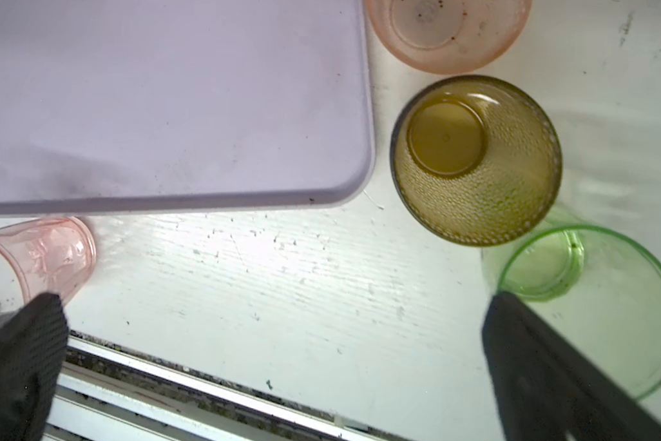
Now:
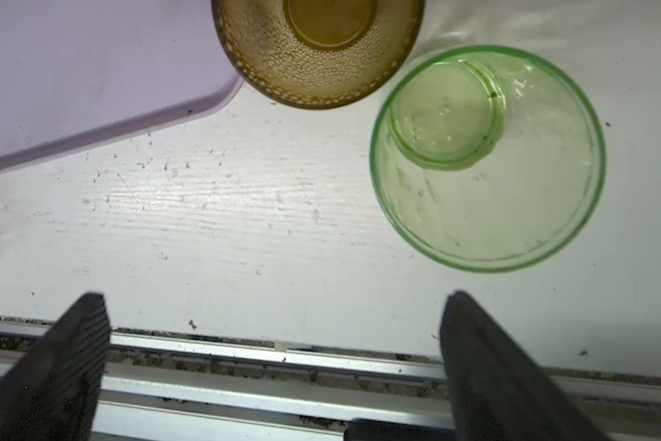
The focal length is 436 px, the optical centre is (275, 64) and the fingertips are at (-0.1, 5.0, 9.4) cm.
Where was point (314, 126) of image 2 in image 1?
[413, 235]
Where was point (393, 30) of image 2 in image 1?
[510, 184]
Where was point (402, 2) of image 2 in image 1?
[524, 165]
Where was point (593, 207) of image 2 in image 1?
out of view
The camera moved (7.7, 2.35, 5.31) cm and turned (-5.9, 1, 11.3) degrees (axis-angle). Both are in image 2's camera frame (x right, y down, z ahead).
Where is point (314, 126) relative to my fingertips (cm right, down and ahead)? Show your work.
Same point in image 1: (413, 235)
Lens distortion: small
Without the rotation = (413, 235) rotated by (5.9, -1, -11.3) degrees = (426, 156)
Disparity in x = 426 - 314 = 112 px
Pixels from centre = 426 - 275 = 151 px
Depth = (focal length * move right - pixels from centre * move ahead) / disparity = (436 * 7.7 - 151 * 5.31) / 112 = (3357.2 - 801.81) / 112 = 2555.39 / 112 = 22.8 cm
Right of the camera ≈ 2.0 cm
Down from the camera ≈ 3.0 cm
From the fingertips = (right, down, depth) - fingertips = (2.0, 3.0, 22.8) - (-0.1, 5.0, 9.4) = (2.1, -2.0, 13.4) cm
Would the fingertips close on that exact spot? no
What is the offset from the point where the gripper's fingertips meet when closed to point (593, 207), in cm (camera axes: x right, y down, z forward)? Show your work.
Same point in image 1: out of view, so can't triangulate
Depth by eye ≈ 14.0 cm
Right of the camera ≈ 10.2 cm
Down from the camera ≈ 4.3 cm
From the fingertips = (right, down, depth) - fingertips = (10.2, 4.3, 14.0) - (-0.1, 5.0, 9.4) = (10.3, -0.7, 4.6) cm
Would the fingertips close on that exact spot? no
